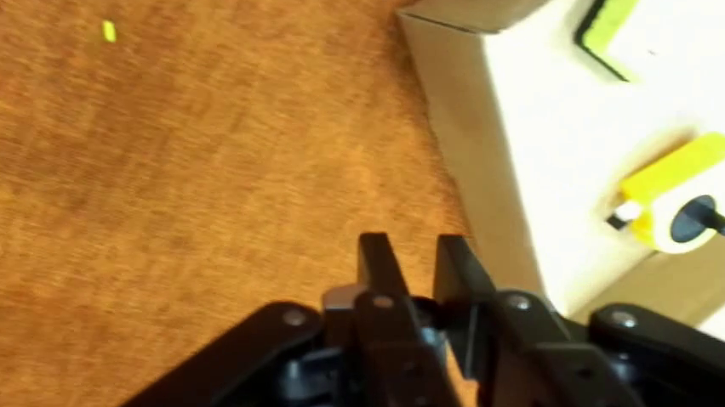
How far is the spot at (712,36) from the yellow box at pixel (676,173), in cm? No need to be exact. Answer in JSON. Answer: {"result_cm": 7}
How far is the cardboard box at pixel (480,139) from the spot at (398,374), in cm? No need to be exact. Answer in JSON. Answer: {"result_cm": 17}
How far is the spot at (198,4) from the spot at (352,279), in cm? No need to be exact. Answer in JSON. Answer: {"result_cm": 15}
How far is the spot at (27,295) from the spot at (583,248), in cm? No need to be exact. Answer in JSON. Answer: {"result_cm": 29}
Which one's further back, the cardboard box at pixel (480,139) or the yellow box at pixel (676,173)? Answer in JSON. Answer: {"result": "yellow box"}
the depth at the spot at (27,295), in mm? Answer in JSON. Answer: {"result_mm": 227}
